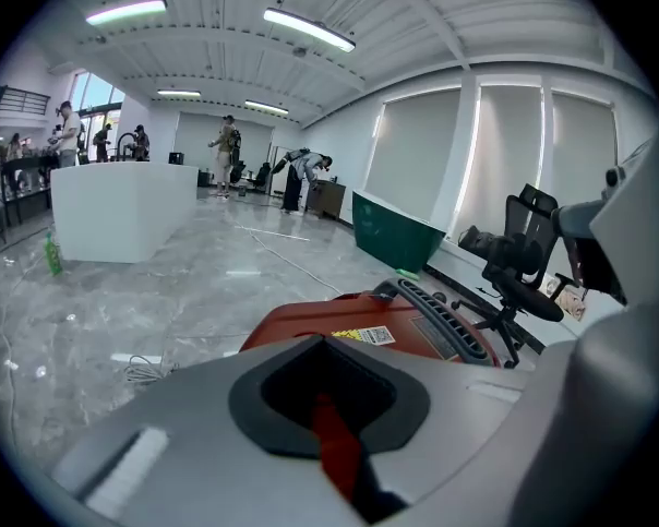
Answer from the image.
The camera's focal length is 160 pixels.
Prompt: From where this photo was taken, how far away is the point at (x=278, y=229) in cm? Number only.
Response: 185.8

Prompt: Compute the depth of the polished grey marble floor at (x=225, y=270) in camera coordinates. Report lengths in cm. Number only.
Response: 85.7

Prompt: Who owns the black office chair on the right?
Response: The photo can't show who owns the chair.

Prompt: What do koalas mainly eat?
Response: Koalas mainly eat eucalyptus leaves.

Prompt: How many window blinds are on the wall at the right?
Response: There are three window blinds on that wall.

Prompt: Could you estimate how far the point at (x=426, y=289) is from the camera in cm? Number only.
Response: 138.7

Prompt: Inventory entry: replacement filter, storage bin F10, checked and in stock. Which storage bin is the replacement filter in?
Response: The replacement filter is in storage bin F10.

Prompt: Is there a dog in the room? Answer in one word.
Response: No

